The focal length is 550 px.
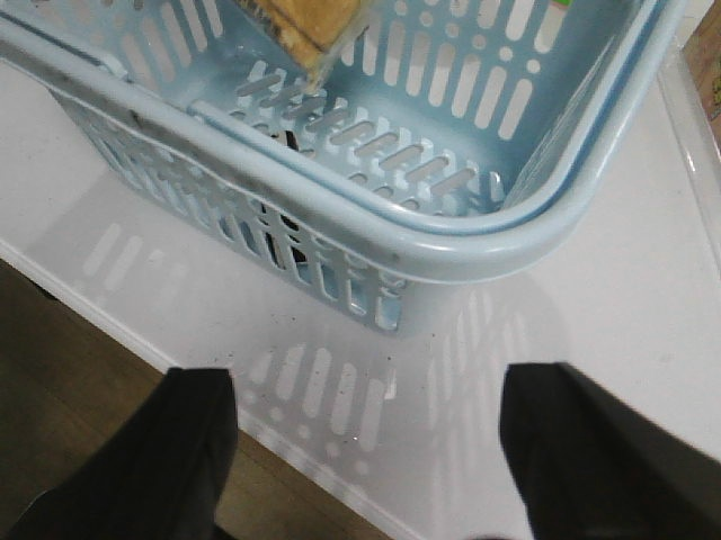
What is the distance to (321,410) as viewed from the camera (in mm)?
337

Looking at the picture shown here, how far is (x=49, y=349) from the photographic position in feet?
3.844

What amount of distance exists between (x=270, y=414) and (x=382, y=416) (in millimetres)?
67

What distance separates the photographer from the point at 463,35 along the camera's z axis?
14.10 inches

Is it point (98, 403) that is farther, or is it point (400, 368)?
point (98, 403)

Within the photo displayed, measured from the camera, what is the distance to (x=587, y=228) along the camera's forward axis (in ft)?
1.326

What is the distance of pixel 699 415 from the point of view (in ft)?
1.129

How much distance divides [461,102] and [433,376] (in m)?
0.205

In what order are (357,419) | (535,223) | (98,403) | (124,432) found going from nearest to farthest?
(124,432) → (535,223) → (357,419) → (98,403)

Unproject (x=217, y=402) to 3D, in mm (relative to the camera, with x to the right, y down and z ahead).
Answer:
(-24, 25, 97)

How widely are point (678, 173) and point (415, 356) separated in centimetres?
25.7

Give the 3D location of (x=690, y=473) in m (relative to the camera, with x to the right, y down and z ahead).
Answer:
(0.044, 0.028, 0.073)

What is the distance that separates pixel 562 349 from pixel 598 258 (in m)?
0.077

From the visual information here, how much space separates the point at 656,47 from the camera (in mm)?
226

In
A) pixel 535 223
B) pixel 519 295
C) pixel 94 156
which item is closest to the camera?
pixel 535 223

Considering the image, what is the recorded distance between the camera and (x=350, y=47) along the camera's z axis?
0.423m

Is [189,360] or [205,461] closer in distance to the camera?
[205,461]

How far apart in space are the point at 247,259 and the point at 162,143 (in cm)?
17.8

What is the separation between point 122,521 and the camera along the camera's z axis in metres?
0.070

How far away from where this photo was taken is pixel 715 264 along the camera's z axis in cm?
39.4

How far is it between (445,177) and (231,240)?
16.4 centimetres

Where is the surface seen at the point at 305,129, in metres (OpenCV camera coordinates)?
(-0.040, -0.099, 0.430)

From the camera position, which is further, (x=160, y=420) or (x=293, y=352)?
(x=293, y=352)
